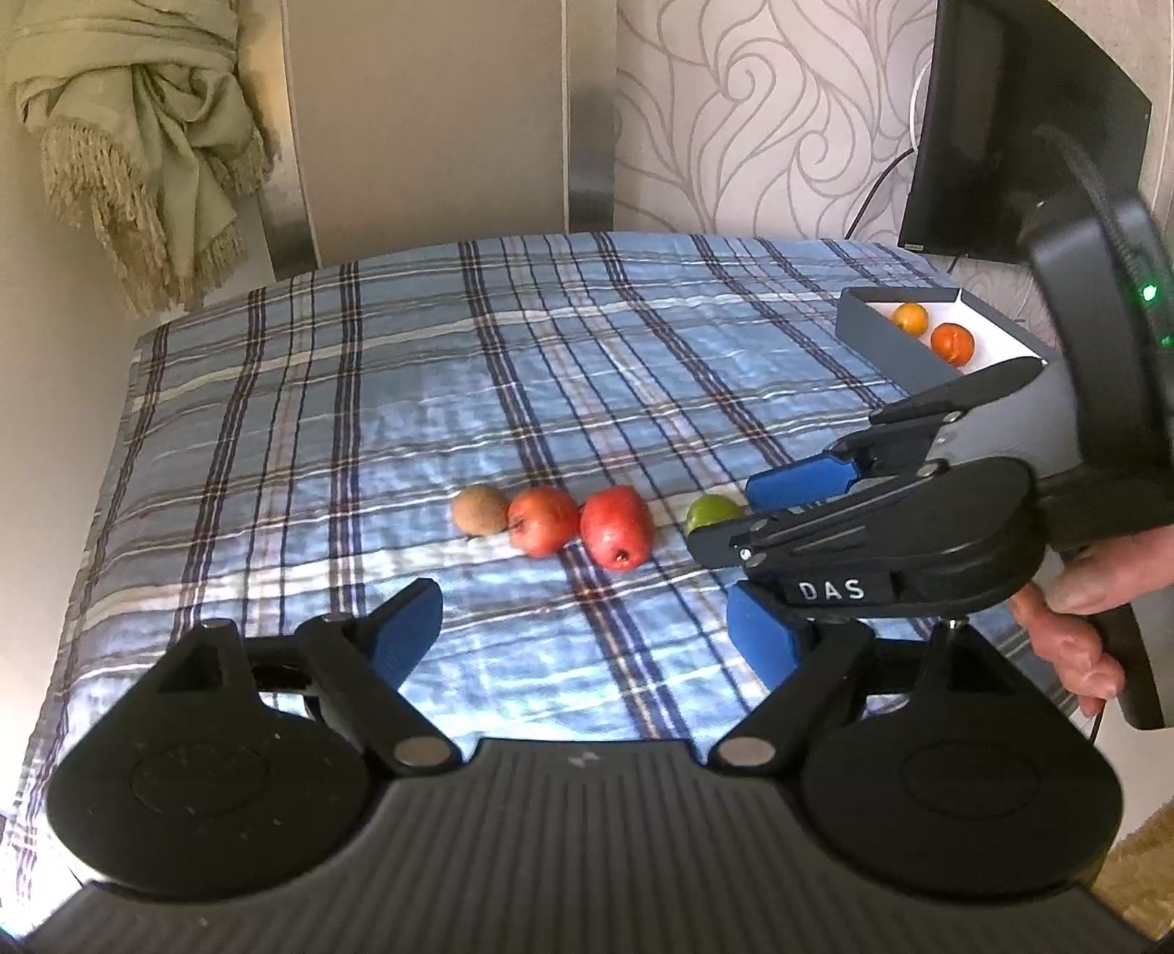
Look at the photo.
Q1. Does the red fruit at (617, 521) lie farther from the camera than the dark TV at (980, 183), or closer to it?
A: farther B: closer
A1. B

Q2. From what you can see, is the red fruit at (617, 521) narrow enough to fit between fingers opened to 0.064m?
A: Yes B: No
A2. A

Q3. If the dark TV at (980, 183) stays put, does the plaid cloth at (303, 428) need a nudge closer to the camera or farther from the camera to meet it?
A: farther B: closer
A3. A

